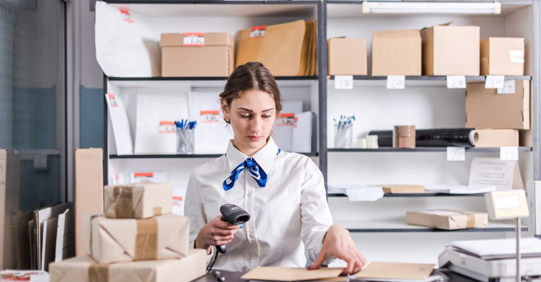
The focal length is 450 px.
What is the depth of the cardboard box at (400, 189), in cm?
253.1
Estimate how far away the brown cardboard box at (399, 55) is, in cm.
250.2
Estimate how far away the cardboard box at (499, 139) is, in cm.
255.5
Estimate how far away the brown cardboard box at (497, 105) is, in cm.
263.1
